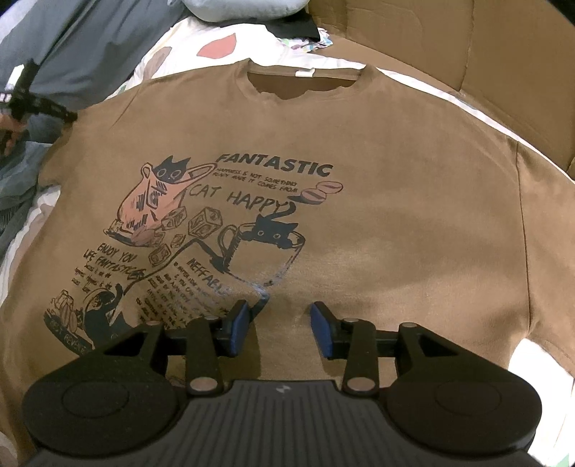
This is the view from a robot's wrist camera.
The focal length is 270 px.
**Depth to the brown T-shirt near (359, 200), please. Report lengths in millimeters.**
198 millimeters

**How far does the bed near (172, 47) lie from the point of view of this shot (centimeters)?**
40.5 centimeters

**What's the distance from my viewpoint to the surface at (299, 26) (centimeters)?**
40.5 centimeters

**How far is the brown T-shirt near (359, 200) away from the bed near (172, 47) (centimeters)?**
52.4 centimeters

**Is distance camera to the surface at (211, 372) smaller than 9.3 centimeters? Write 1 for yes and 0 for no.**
1

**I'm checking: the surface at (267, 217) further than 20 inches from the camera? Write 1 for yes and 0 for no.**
0

